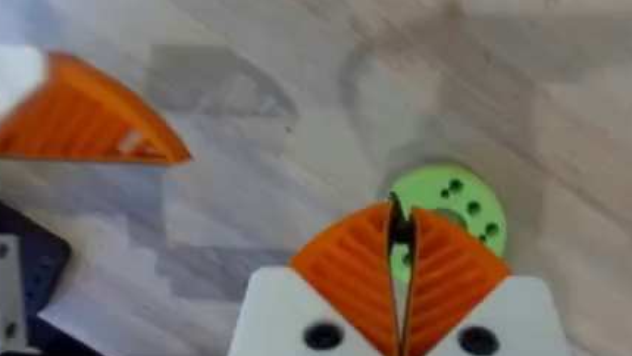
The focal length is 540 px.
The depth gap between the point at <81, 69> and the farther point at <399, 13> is 13 centimetres.
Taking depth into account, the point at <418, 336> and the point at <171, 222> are 32 centimetres apart.
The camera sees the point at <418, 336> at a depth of 12 centimetres.
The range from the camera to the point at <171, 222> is 42 centimetres.
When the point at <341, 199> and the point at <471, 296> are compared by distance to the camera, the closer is the point at <471, 296>.
